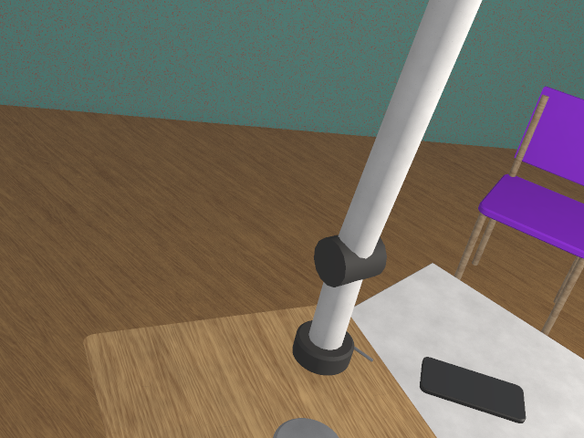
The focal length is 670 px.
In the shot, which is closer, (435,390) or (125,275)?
(435,390)

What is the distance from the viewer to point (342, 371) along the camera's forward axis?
0.928m

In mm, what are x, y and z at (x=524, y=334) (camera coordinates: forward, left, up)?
(1097, -383, -190)

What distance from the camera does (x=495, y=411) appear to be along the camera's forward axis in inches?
36.14

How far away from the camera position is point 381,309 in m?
1.075

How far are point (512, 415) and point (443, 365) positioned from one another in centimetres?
11.6

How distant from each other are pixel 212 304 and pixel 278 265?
0.389 meters

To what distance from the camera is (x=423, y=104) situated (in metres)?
0.707

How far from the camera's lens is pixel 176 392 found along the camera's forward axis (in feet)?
2.760

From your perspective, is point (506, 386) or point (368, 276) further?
point (506, 386)

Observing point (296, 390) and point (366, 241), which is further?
point (296, 390)

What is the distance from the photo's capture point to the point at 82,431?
184.2 cm

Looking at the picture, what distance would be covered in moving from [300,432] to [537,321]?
219.7cm

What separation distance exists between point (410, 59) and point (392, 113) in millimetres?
62

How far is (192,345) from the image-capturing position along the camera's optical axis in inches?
36.18

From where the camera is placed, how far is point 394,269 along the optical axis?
2.845 metres

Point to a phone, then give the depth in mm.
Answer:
[473,390], 945 mm

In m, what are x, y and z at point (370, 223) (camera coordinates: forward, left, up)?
(0.800, -0.095, -0.005)
